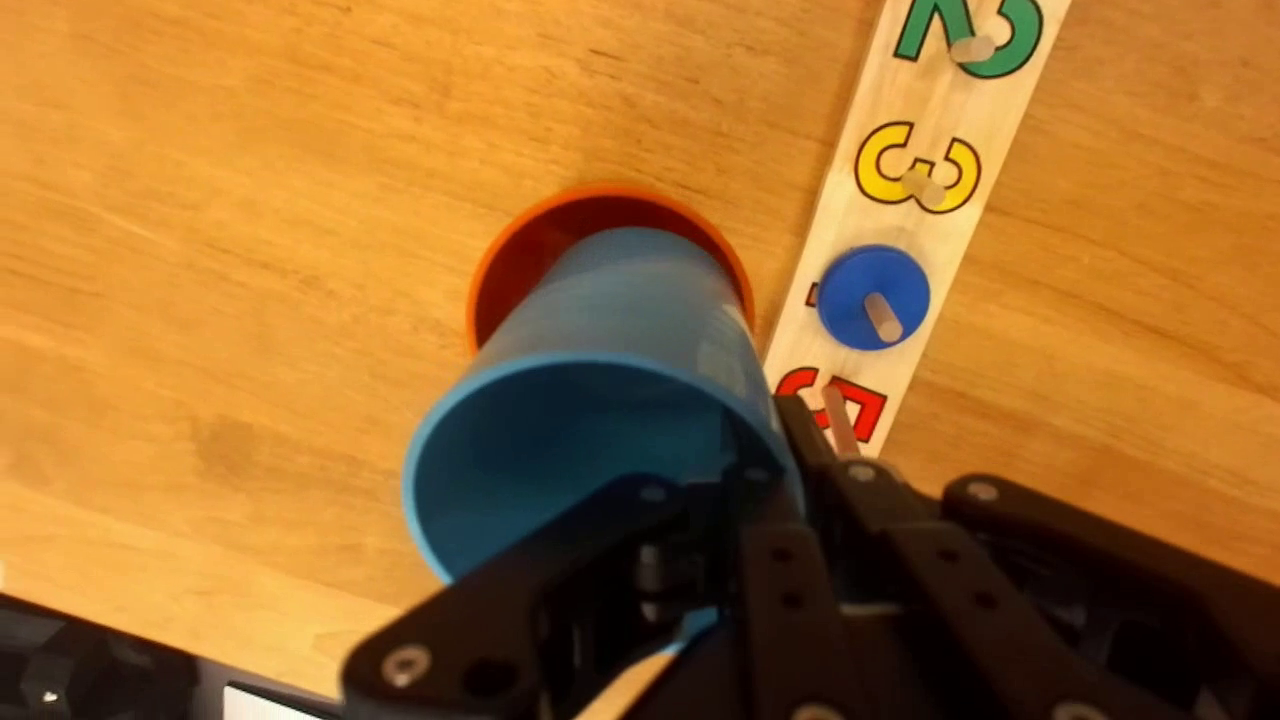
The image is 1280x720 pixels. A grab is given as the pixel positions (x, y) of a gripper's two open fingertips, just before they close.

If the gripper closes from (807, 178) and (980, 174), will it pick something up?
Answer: No

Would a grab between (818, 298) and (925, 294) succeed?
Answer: Yes

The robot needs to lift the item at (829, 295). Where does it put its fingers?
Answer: [[805, 349], [946, 256]]

